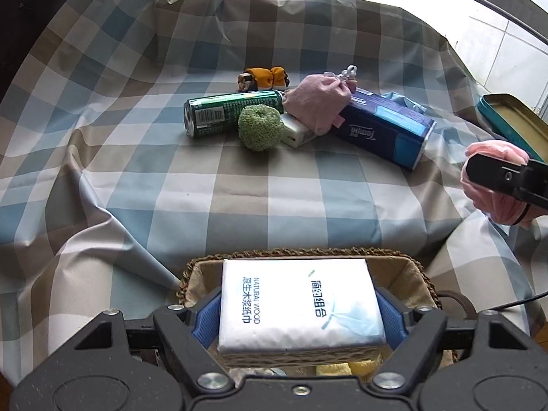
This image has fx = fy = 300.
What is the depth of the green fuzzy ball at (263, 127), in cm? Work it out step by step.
Physical size ≈ 5.7 cm
Edge pixels: (238, 129), (283, 126)
Apparent size = √((283 - 238)² + (129 - 126)²) = 45 px
Depth = focal length · physical size / apparent size = 300 · 5.7 / 45 = 38.0 cm
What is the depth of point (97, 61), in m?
0.43
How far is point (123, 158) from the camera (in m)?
0.34
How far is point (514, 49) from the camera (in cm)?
108.0
